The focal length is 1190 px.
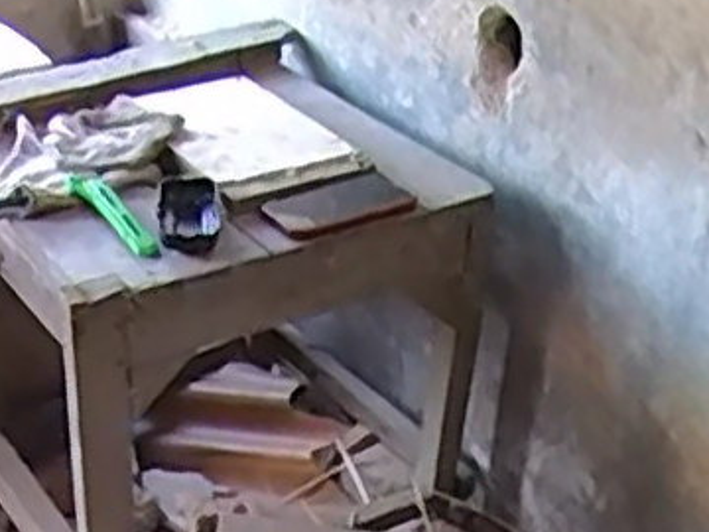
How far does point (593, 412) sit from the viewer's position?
47.14 inches

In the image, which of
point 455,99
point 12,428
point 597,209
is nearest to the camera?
point 597,209

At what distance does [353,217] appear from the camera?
104.0 cm

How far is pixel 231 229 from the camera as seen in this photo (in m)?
1.004

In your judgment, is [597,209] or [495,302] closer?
[597,209]

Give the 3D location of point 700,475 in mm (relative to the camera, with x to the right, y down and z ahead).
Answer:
(316, 192, 1098)

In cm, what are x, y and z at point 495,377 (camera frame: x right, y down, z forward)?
(15.1, 12.0, 128.2)

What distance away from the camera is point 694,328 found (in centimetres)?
105.6

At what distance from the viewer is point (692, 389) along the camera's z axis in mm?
1078

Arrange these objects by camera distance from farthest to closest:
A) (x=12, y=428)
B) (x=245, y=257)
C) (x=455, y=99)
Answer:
(x=12, y=428) > (x=455, y=99) > (x=245, y=257)

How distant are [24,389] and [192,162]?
0.397 m

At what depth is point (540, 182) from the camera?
115.0 centimetres

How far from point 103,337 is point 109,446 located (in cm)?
13.1

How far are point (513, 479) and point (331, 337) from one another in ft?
0.976

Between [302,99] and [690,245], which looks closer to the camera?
[690,245]

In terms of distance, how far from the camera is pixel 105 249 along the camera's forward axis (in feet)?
3.337

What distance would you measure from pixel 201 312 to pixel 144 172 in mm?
178

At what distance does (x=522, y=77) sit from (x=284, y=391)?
53.7 cm

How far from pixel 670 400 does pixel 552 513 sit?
228 millimetres

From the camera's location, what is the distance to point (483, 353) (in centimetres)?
127.1

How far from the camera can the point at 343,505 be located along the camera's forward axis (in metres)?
1.379

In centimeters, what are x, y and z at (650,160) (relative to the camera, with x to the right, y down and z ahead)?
(25.4, -9.0, 103.9)

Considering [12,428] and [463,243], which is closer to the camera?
[463,243]
